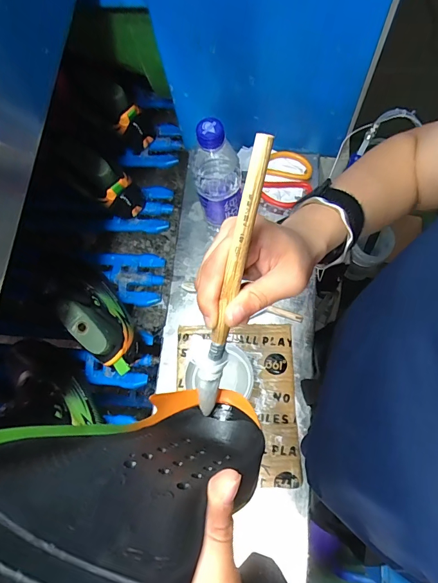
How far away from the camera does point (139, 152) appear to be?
77.1cm

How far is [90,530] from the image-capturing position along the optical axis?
0.127m

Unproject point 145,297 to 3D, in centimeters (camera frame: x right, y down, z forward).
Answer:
(-13.1, 1.2, 65.1)

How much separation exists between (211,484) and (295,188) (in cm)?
58.1

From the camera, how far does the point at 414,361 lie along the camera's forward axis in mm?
210

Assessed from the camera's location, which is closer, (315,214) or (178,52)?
(315,214)

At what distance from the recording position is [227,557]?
150 mm

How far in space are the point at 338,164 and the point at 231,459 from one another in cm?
64.7

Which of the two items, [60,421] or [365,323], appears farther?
[60,421]

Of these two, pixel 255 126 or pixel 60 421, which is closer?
pixel 60 421

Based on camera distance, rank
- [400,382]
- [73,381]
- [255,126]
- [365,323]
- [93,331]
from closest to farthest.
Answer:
1. [400,382]
2. [365,323]
3. [93,331]
4. [73,381]
5. [255,126]

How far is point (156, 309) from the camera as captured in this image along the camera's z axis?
0.732m

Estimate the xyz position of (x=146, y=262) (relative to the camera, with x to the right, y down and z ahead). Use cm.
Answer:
(-13.3, -5.2, 67.6)

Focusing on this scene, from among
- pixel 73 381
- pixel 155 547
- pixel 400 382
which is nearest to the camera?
pixel 155 547

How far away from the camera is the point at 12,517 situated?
0.125 meters

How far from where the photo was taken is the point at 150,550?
4.76 inches

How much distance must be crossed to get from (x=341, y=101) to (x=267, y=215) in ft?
0.702

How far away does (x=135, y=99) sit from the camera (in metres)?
0.832

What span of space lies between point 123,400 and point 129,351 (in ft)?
0.973

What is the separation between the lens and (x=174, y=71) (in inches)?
21.90

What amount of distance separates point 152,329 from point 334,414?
19.19 inches

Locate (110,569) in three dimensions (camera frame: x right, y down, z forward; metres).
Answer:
(-0.033, 0.085, 0.107)
